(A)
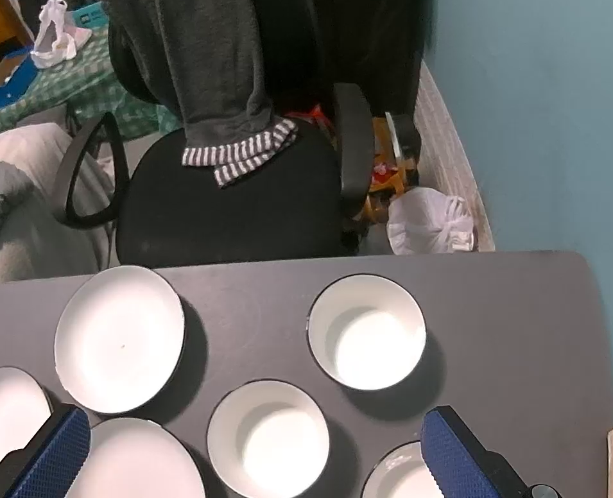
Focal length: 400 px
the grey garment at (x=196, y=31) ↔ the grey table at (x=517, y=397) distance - 79 centimetres
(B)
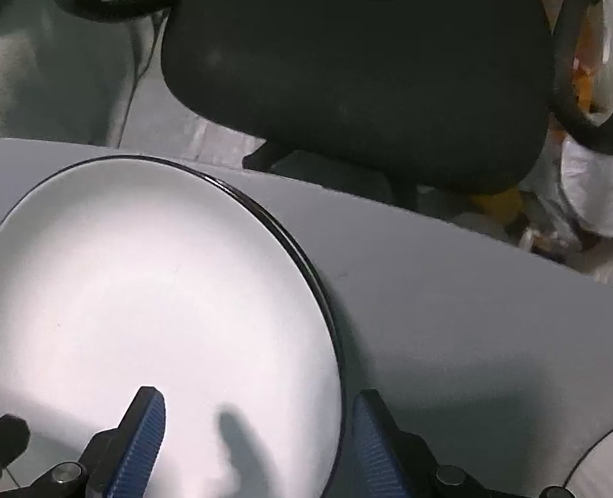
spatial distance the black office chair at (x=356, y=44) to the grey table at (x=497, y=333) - 35 centimetres
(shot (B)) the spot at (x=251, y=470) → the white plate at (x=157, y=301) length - 8 centimetres
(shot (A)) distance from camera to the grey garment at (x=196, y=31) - 67 centimetres
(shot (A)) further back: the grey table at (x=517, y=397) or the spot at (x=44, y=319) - the spot at (x=44, y=319)
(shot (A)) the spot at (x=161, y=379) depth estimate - 37 centimetres
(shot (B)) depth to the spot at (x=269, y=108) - 41 centimetres
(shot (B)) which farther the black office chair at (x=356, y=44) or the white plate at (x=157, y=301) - the black office chair
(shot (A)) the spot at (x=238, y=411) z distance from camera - 34 centimetres
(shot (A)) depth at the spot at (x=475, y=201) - 83 centimetres
